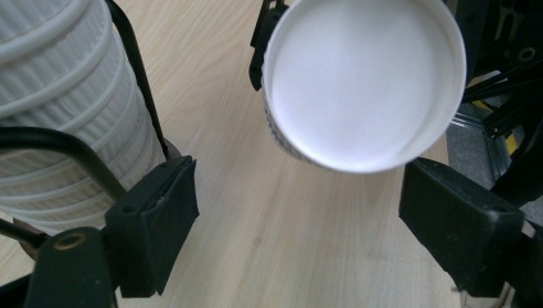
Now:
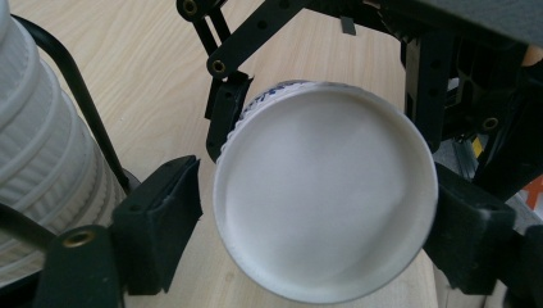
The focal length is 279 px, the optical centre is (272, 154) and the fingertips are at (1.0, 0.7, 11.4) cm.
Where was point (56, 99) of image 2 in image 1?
[121, 66]
